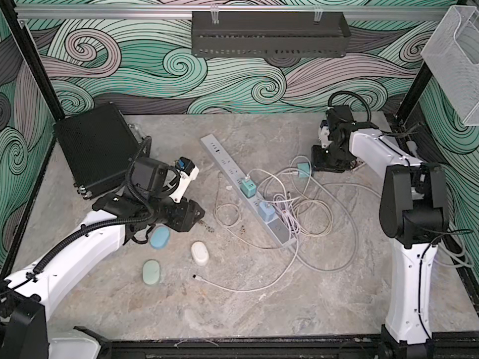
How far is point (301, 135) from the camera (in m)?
1.178
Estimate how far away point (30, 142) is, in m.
1.099
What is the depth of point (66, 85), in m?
1.184
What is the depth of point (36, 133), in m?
1.138
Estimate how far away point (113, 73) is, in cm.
114.9
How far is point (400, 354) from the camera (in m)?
0.643
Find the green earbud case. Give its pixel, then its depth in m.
(152, 269), 0.875 m
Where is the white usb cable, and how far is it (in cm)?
(261, 246), 93.3 cm
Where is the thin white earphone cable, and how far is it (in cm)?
(214, 206), 100.7 cm
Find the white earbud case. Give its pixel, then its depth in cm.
(200, 252), 90.2 cm
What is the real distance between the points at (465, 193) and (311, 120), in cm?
48.4
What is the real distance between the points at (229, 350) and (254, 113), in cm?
73.6
